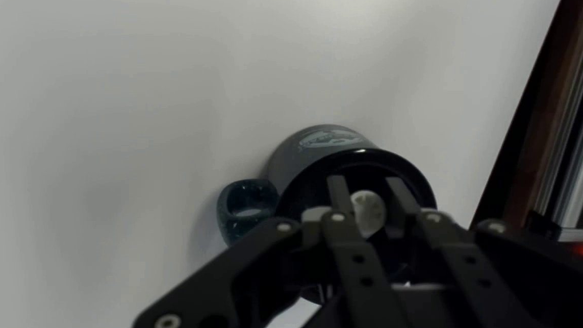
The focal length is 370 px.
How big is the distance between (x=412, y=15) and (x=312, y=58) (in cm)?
8.0

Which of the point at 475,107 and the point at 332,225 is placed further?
the point at 475,107

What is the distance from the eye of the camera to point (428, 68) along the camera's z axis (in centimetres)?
28.7

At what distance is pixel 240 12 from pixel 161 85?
74 mm

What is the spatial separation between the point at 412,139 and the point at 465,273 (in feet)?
0.730

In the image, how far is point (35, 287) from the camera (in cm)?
29.4

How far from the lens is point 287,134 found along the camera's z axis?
11.21 inches

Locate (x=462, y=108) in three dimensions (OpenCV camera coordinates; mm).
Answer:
(139, -45, 303)

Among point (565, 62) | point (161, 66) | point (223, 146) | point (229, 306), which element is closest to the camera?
point (229, 306)

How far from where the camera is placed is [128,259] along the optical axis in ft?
0.976

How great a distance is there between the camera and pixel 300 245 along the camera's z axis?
0.393 feet

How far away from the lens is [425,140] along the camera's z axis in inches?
12.01

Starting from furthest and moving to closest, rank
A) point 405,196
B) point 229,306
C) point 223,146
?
point 223,146 → point 405,196 → point 229,306

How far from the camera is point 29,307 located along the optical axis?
299 millimetres

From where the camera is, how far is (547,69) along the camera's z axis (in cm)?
36.2

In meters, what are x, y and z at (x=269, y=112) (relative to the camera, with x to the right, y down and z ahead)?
(-0.016, -0.038, 0.278)

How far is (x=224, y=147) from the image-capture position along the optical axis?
0.281 meters

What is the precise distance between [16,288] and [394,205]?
30.2cm

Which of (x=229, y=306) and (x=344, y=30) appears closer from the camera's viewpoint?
(x=229, y=306)

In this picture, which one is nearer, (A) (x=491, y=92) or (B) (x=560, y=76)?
(A) (x=491, y=92)

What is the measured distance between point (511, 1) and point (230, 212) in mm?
266

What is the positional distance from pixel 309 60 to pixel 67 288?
0.258 meters

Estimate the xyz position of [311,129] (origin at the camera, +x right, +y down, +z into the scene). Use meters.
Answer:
(0.015, -0.026, 0.277)
